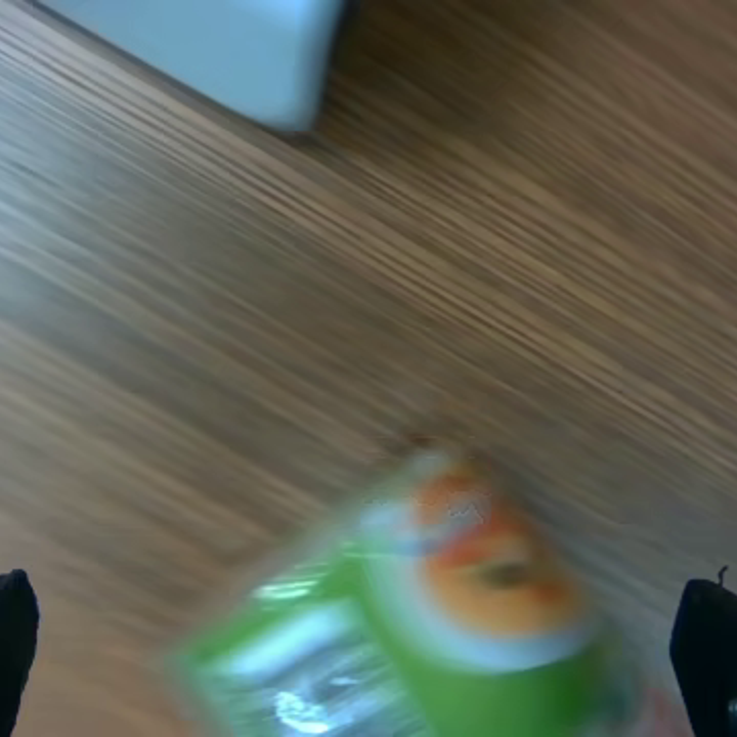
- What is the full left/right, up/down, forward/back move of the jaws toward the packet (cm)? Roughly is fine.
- 2 centimeters to the right, 5 centimeters down, 5 centimeters forward.
